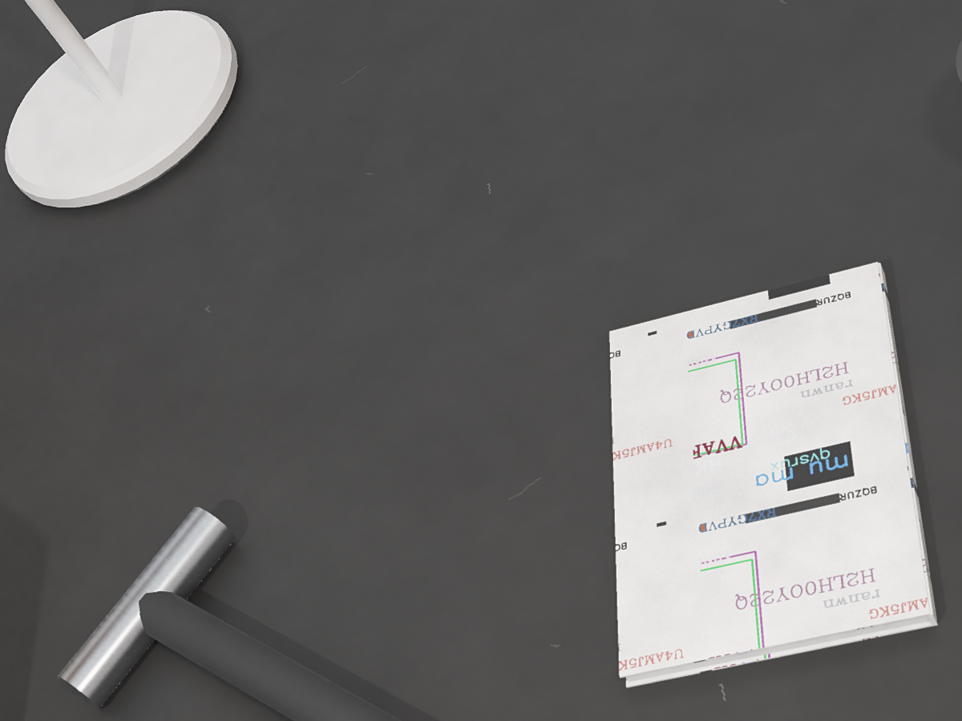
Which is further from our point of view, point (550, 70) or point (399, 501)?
point (550, 70)

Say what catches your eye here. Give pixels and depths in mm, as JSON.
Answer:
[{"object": "hammer", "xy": [201, 637], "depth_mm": 993}]

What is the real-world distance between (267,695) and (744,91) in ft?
1.39

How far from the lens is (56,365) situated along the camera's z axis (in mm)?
1210

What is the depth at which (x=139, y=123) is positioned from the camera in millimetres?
1300

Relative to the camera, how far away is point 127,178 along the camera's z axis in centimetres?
127.5

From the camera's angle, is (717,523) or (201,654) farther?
(201,654)

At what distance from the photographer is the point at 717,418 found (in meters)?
0.97

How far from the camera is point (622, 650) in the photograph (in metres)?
0.91

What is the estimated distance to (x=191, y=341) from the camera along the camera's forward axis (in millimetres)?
1174

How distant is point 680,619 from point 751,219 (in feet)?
0.81

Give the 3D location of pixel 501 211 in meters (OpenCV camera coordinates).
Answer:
(0.011, -0.083, 1.138)

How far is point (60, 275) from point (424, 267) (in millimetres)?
263

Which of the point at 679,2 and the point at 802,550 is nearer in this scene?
the point at 802,550

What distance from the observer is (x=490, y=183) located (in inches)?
45.54

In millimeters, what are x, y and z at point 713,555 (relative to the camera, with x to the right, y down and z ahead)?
(105, 88, 921)

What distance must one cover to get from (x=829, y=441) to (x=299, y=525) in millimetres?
282

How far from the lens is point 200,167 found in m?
1.28
